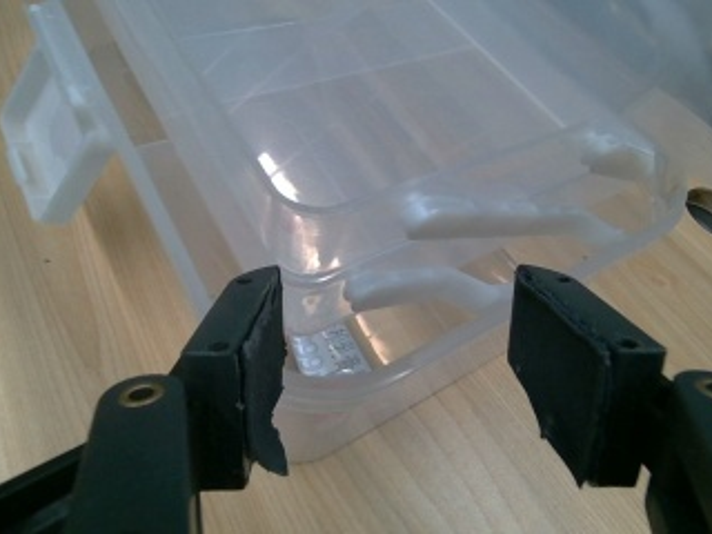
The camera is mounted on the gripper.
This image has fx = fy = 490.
Question: For this image, is the surface at (63, 354) less than 0.4 m away from the camera? Yes or no?
Answer: Yes.

Question: For this image, is the surface at (174, 408) less than 0.1 m away from the camera? Yes or no?
Answer: Yes.

Question: For this image, is the surface at (501, 452) less than 0.4 m away from the camera? Yes or no?
Answer: Yes.

Question: For this image, is the surface at (670, 497) less than 0.03 m away from the camera? Yes or no?
Answer: No.

Question: For this image, is the surface at (646, 379) less than 0.048 m away from the camera? Yes or no?
Answer: No.

Question: For this image, is the surface at (626, 394) less than 0.2 m away from the camera? Yes or no?
Answer: Yes.

Question: Report the depth value at the surface at (5, 90).
Answer: 0.288 m.

